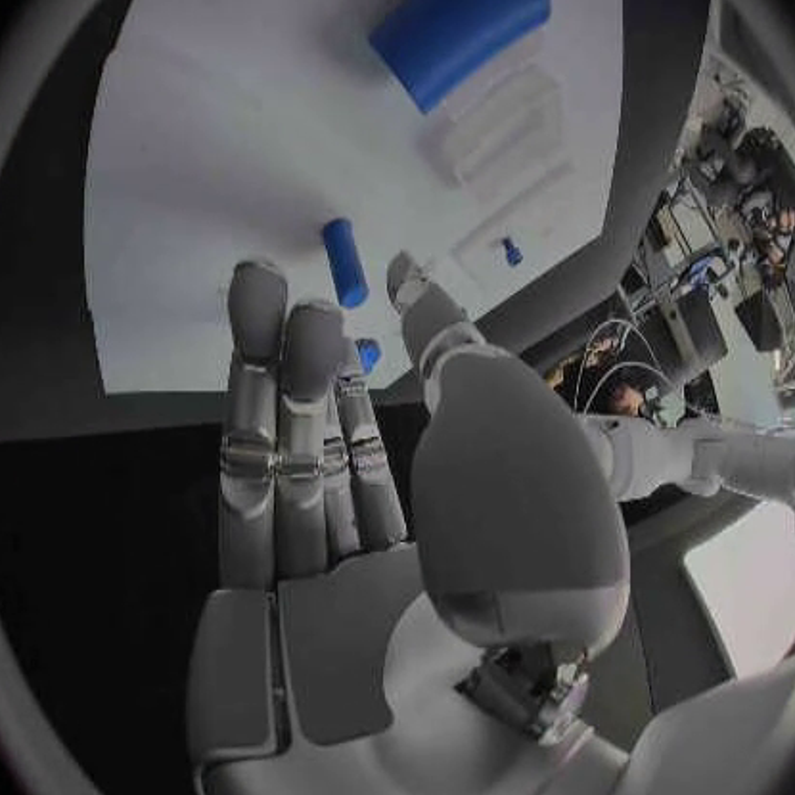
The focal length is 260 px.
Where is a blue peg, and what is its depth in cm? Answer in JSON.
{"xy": [347, 261], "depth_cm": 12.1}
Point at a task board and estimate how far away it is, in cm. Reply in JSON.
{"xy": [508, 136], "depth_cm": 11.4}
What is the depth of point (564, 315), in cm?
53.1
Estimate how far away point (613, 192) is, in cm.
18.5
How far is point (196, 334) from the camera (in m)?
0.15
